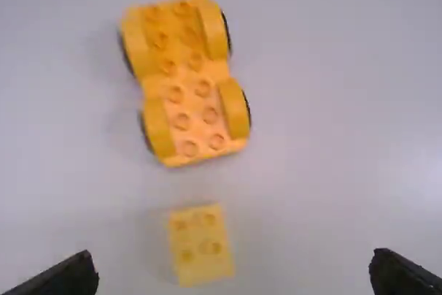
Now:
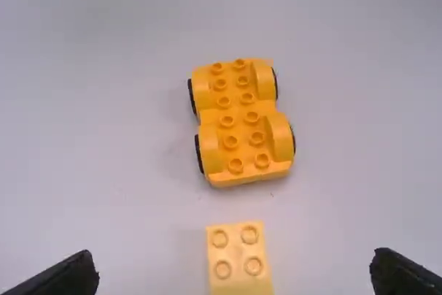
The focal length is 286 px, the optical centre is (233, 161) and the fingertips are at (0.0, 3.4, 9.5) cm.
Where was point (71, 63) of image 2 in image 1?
out of view
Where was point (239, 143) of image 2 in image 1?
[191, 121]
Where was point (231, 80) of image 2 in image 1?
[174, 34]
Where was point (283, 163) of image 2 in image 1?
[239, 141]
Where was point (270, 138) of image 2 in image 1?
[225, 114]
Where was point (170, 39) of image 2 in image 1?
out of view
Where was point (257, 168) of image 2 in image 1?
[212, 149]
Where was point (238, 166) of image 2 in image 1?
[192, 148]
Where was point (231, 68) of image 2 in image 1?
[172, 14]
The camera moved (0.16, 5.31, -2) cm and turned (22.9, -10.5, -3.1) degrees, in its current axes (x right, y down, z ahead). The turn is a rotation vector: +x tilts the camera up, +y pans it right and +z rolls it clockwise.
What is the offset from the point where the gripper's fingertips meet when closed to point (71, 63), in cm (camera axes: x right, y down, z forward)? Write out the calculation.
Same point in image 1: out of view, so can't triangulate
Depth by eye ≈ 24.8 cm
Right of the camera ≈ -14.2 cm
Down from the camera ≈ -8.6 cm
From the fingertips = (right, down, depth) - fingertips = (-14.2, -8.6, 24.8) - (0.0, 3.4, 9.5) = (-14.2, -12.0, 15.3) cm
Between the fingers? no
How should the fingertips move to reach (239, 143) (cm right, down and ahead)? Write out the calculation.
Same point in image 1: (191, 121)
Lens distortion: small
Corrected for the turn = (191, 121) rotated by (-22.9, 10.5, 3.1) degrees = (243, 237)
Disparity in y = 237 - 143 = 94 px
Pixels from centre = 237 - 161 = 76 px
Depth = (focal length * move down - pixels from centre * move ahead) / disparity = (286 * 5.31 - 76 * (-2)) / 94 = (1518.66 - (-152)) / 94 = 1670.66 / 94 = 17.8 cm
Right of the camera = (x - centre x) * depth / focal length = (239 - 233) * 17.8 / 286 = 0.4 cm
Down from the camera = (y - centre y) * depth / focal length = (143 - 161) * 17.8 / 286 = -1.1 cm
From the fingertips = (right, down, depth) - fingertips = (0.4, -1.1, 17.8) - (0.0, 3.4, 9.5) = (0.4, -4.5, 8.3) cm
Between the fingers? no
